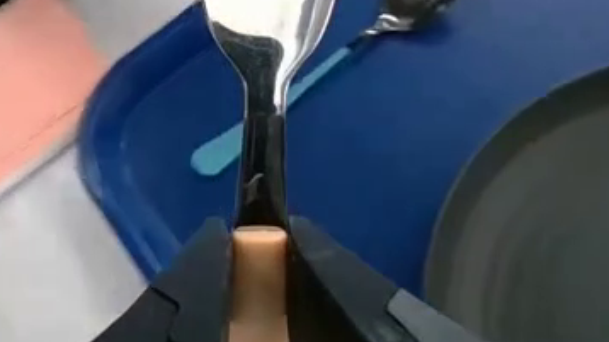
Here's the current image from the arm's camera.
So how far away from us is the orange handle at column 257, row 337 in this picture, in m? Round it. 0.09
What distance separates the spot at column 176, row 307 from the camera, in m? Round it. 0.07
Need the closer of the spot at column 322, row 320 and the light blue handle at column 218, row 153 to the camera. spot at column 322, row 320
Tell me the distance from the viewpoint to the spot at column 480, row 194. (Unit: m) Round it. 0.26
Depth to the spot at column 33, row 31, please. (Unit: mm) 371
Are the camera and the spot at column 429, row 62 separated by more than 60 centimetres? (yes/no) no
